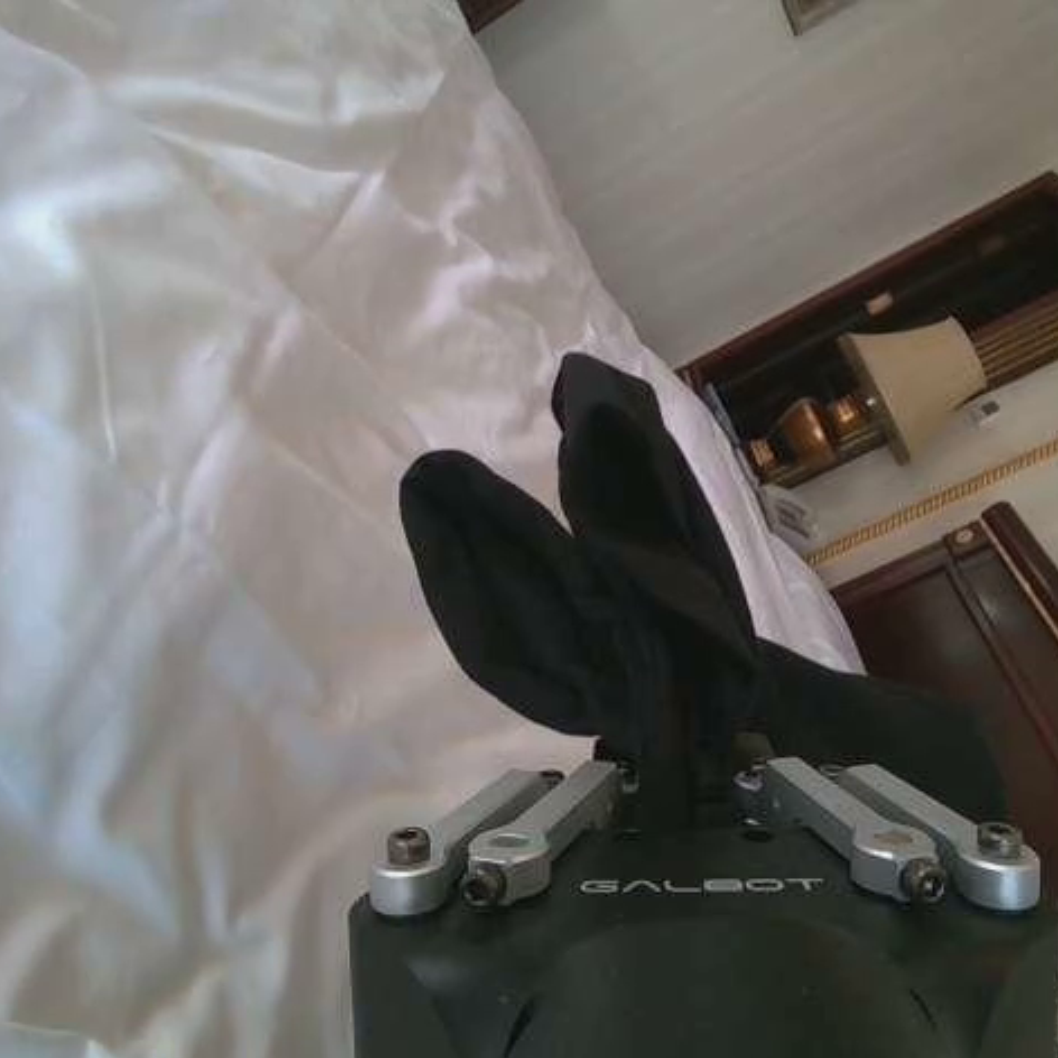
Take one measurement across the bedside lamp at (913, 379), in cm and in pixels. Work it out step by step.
Physical size ≈ 32.5 cm
Endpoints: (868, 402), (975, 349)
Size in pixels = √((975 − 868)² + (402 − 349)²) = 119 px
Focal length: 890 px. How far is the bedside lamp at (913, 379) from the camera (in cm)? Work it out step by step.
Depth = focal length × physical size / size in pixels = 890 × 32.5 / 119 = 243.1 cm
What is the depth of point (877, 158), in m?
3.362
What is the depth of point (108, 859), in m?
0.251
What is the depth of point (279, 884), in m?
0.304
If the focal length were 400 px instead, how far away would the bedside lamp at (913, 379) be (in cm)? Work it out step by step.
Depth = focal length × physical size / size in pixels = 400 × 32.5 / 119 = 109.2 cm
